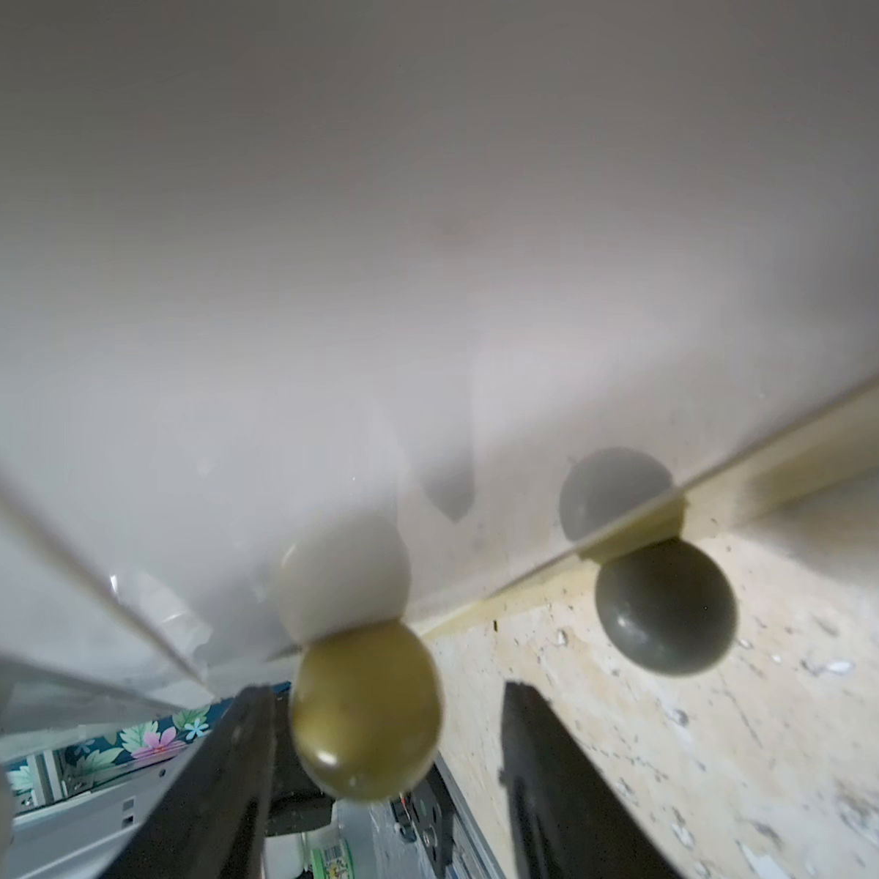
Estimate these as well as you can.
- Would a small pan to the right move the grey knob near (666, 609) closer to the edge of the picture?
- No.
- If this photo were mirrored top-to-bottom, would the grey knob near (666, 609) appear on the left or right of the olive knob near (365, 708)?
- Right.
